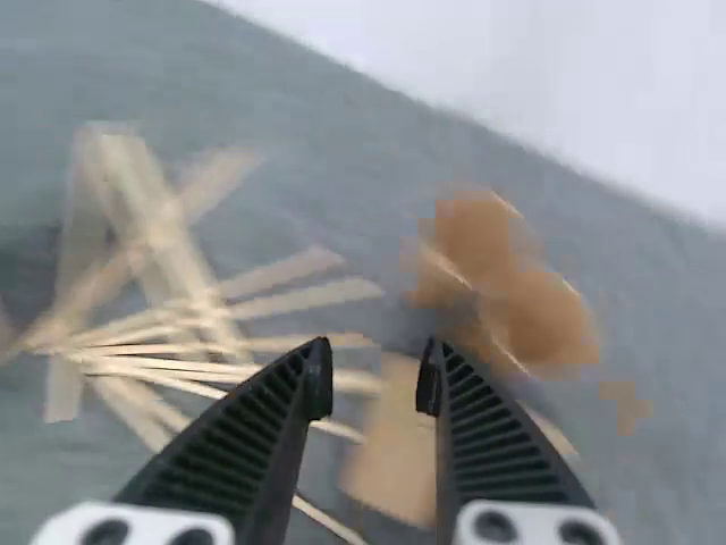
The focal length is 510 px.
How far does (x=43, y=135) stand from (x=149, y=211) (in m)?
0.093

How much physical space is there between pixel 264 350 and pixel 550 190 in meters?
0.318

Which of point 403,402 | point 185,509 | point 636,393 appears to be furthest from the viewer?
point 636,393

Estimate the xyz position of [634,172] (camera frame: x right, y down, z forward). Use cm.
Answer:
(27.5, -9.6, 51.7)

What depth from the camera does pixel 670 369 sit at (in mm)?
459

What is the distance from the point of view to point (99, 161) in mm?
373

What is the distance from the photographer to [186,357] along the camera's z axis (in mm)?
334

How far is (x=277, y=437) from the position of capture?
100mm

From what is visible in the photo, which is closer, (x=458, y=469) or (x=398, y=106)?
(x=458, y=469)

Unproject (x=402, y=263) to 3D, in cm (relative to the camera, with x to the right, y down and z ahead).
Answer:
(3.5, -0.3, 41.6)

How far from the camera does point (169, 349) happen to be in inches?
13.11

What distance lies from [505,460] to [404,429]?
216 mm

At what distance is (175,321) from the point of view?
1.121 feet

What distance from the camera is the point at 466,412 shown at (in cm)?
10.5

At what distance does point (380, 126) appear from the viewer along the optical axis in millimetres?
467

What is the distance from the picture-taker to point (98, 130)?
38.3 centimetres

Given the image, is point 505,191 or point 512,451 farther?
point 505,191

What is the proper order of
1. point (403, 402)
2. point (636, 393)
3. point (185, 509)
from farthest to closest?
point (636, 393), point (403, 402), point (185, 509)

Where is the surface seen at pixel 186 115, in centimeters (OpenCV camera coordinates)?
(-13.7, -12.1, 41.2)

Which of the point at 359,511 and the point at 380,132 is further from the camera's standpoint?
the point at 380,132

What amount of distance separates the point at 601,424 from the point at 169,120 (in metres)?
0.419

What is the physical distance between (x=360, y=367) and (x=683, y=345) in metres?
0.313

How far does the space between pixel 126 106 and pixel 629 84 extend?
0.413m
